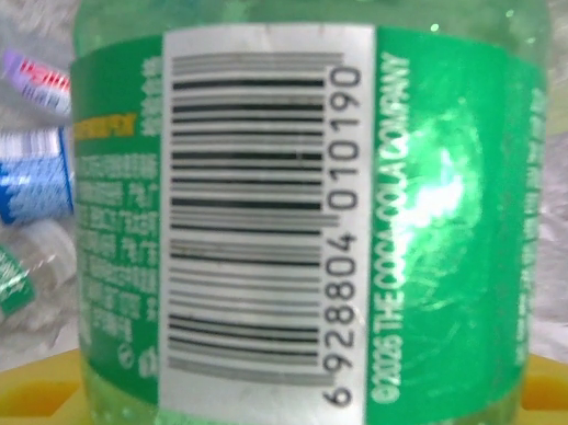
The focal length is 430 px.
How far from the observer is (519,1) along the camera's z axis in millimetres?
54

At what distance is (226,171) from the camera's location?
4.9 cm

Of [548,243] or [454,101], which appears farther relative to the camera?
[548,243]

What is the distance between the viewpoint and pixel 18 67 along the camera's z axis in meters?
0.28

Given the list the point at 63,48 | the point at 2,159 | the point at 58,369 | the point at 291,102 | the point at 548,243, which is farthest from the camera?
the point at 548,243

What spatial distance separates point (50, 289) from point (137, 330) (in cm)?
23.7

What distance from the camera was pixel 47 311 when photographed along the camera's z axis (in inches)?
10.49

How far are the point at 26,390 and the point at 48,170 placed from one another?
0.681 ft

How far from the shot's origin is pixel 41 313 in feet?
0.87

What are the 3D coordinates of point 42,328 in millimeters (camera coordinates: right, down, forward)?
(-147, 70, 262)

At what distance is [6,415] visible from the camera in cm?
6.5

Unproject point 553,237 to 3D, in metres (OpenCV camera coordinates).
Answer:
(0.299, 0.027, 0.479)

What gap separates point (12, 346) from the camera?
252mm

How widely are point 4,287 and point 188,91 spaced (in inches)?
9.08

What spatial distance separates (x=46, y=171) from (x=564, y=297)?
0.48 meters

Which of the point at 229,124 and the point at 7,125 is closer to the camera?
the point at 229,124

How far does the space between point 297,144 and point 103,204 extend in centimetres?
2.8

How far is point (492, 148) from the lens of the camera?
0.05 metres

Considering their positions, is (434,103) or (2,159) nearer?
(434,103)

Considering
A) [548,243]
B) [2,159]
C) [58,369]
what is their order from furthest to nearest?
[548,243]
[2,159]
[58,369]

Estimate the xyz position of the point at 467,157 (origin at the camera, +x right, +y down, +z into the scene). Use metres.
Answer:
(0.021, -0.006, 0.050)

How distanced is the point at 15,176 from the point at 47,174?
16mm

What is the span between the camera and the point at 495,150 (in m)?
0.05
